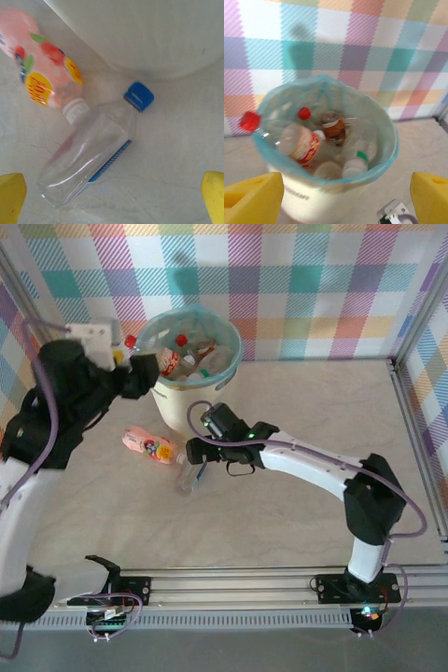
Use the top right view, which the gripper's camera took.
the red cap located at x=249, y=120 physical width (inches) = 1
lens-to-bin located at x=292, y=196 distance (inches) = 13
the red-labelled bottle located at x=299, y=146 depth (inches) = 12
